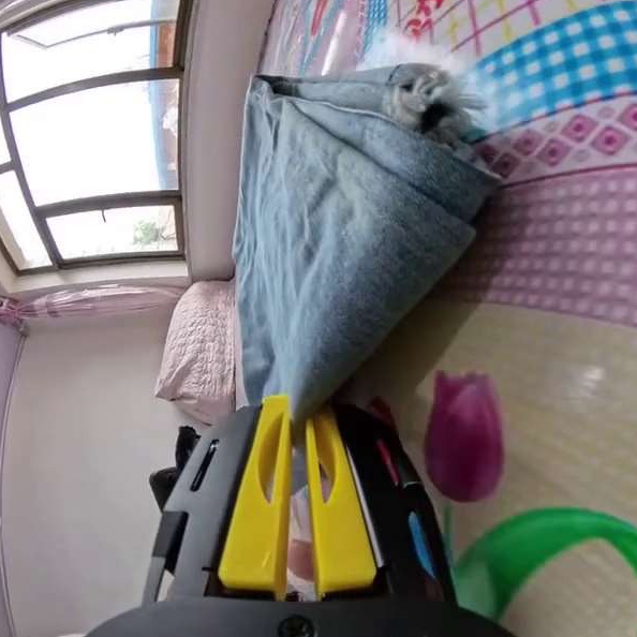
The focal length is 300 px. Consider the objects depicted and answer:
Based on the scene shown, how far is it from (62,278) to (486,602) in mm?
2753

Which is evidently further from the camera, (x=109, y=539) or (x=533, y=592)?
(x=109, y=539)

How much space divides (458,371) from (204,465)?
0.315ft

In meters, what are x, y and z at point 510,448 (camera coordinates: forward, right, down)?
(0.080, 0.063, 0.037)

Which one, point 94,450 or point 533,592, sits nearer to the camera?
point 533,592

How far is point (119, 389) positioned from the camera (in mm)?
1916

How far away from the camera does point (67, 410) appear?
170.6 cm

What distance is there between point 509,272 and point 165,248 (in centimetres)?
253.9

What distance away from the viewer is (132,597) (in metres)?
1.175

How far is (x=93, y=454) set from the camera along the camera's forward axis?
1624 mm

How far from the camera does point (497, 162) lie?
9.1cm

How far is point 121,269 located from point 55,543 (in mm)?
2079

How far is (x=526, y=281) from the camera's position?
0.083m

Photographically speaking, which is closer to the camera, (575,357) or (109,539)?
(575,357)

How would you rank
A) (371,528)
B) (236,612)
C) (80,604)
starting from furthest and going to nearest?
1. (80,604)
2. (371,528)
3. (236,612)

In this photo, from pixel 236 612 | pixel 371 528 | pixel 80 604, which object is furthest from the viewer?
pixel 80 604

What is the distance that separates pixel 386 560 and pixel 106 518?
2.353 m

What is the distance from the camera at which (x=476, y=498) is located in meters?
0.087

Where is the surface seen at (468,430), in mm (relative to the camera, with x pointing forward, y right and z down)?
(98, 56, 38)

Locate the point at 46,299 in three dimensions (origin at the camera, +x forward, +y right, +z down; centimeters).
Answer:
(178.7, -203.8, -29.8)

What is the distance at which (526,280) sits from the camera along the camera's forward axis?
0.082m

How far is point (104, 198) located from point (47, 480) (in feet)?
6.625

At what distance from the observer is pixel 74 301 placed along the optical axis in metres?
1.867
